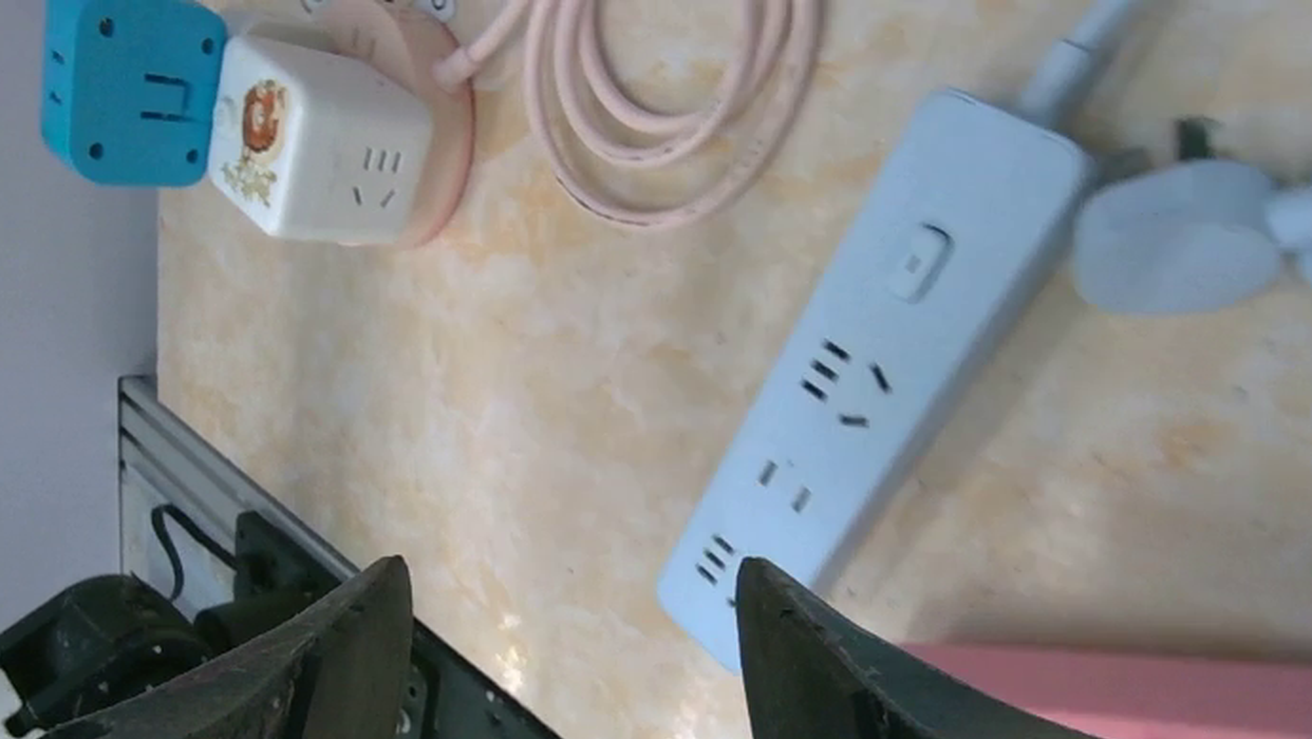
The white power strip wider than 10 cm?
No.

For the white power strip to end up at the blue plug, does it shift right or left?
Left.

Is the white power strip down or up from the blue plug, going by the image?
Down.

